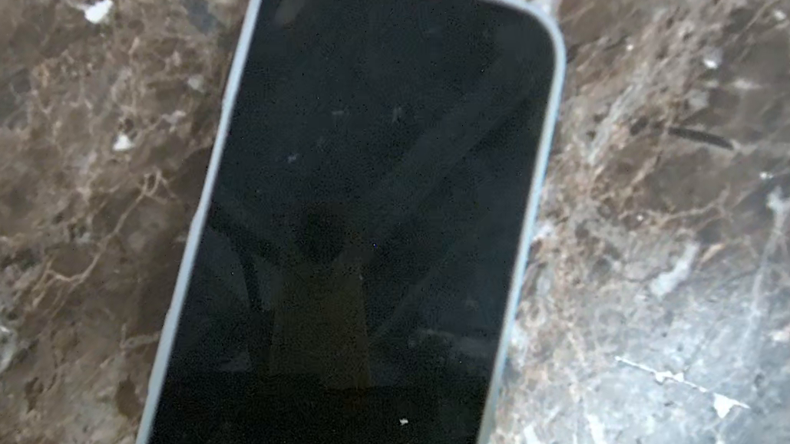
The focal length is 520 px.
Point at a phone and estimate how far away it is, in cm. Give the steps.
Pixel: (356, 248)
Edge pixels: (176, 285), (502, 359)
Span in the image = √((502 - 176)² + (359 - 285)²) = 334 px
Actual span ≈ 7.6 cm
Depth = focal length × actual span / span in the image = 520 × 7.6 / 334 = 11.8 cm
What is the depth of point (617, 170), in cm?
12.8
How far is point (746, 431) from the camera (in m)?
0.125
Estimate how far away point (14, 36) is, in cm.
12.7
